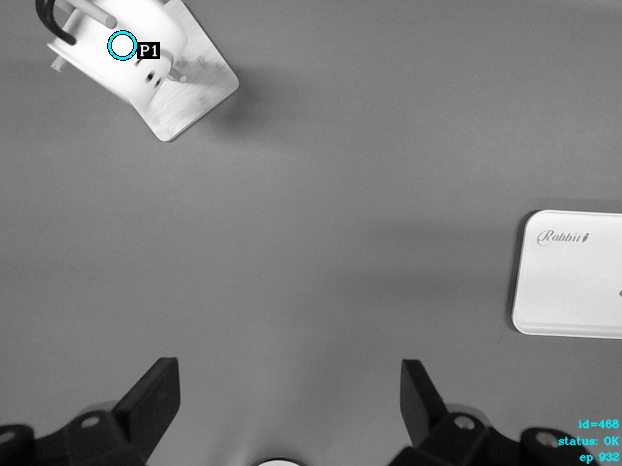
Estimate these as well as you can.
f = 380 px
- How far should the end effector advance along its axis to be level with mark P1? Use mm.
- approx. 175 millimetres
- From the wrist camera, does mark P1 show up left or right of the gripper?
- left
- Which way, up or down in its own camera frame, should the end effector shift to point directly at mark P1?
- up
